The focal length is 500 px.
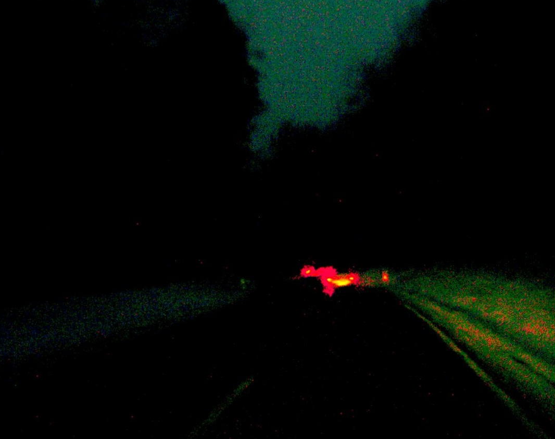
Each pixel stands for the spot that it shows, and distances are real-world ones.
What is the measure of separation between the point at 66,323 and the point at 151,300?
5.65 meters

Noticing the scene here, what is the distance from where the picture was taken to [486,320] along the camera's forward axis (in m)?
11.2

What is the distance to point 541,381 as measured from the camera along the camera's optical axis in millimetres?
5347

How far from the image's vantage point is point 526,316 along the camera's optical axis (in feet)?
32.8

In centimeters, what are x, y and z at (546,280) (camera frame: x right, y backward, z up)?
(666, -1164, -148)

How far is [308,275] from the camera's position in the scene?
1772 inches

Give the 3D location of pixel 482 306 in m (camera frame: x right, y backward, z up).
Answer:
(5.65, -13.25, -2.36)

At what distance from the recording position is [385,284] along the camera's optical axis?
30.2 metres

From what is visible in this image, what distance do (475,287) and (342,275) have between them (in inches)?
433

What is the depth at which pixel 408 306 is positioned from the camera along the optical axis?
15.8m

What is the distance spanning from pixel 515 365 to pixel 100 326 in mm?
8852

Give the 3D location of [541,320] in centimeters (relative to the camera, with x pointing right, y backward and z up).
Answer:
(522, -927, -197)

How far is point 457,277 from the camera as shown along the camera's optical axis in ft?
69.9

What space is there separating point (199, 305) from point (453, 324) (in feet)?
32.3

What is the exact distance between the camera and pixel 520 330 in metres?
9.16

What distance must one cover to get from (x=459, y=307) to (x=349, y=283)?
13.2 meters

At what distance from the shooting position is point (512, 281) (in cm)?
1399
